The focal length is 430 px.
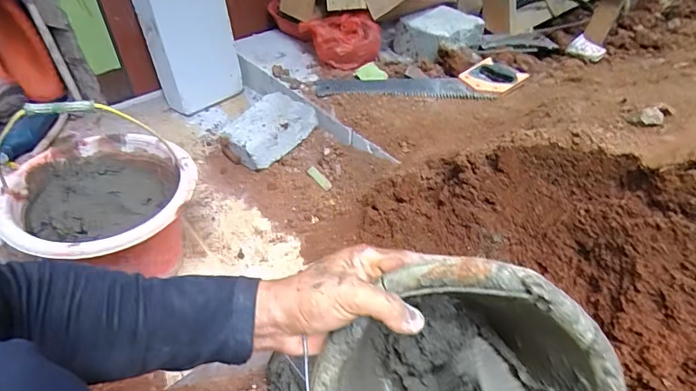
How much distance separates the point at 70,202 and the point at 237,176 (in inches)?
14.05

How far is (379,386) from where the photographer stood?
1.678 ft

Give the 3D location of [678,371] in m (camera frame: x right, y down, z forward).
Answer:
(0.417, 0.222, 0.539)

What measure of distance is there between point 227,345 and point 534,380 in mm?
312

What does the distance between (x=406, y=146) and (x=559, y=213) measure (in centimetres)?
37.9

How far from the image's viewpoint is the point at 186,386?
0.664 metres

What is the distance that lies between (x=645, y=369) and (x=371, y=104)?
0.725m

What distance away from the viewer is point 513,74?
1.117 metres

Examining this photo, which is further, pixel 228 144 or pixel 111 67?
pixel 111 67

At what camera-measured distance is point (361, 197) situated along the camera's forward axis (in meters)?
0.907

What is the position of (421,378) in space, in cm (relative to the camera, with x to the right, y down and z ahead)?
(8.1, 20.1, 46.9)

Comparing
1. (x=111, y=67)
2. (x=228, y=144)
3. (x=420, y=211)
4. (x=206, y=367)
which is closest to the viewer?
(x=206, y=367)

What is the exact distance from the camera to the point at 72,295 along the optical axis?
32.6 cm

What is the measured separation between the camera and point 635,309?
1.833 ft

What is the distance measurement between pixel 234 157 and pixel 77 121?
462 mm

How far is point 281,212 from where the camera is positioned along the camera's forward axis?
0.914 m

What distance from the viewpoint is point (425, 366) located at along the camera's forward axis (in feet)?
1.545

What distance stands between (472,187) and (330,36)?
0.632 metres

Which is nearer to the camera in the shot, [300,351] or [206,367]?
[300,351]

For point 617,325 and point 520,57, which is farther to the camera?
point 520,57

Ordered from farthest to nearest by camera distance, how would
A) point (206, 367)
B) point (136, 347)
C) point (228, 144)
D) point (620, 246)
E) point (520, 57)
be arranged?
point (520, 57), point (228, 144), point (206, 367), point (620, 246), point (136, 347)

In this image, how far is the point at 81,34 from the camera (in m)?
1.010

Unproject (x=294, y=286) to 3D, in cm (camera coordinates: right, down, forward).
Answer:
(-4.3, 7.2, 33.9)
